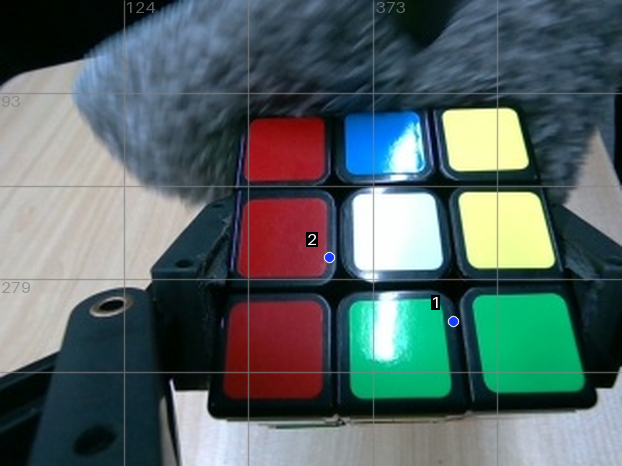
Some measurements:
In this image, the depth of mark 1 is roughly 0.072 meters.
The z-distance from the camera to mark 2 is 0.081 meters.
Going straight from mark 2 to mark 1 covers 0.026 meters.
